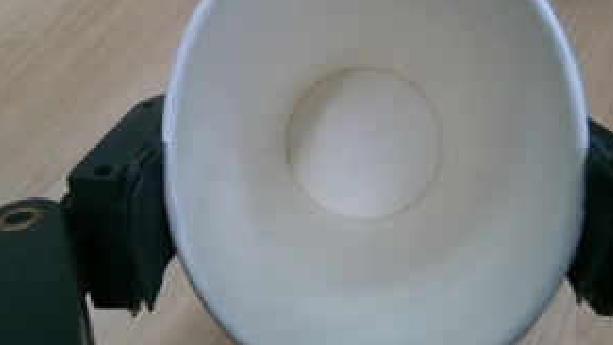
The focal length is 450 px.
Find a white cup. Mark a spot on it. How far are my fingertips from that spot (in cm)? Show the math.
Where the fingertips would meet: pixel (339, 144), depth ≈ 11.4 cm
White cup: pixel (377, 134), depth ≈ 13.8 cm
Ahead = object depth − fingertip depth = 13.8 − 11.4 = 2.4 cm
Right of the fingertips ≈ 1.3 cm
Down from the fingertips ≈ -0.2 cm
Total distance = √(ahead² + right² + down²) = √(2.4² + 1.3² + (-0.2)²) = 2.7 cm
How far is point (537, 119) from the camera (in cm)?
8.5
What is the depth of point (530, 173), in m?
0.086
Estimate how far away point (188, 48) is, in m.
0.078
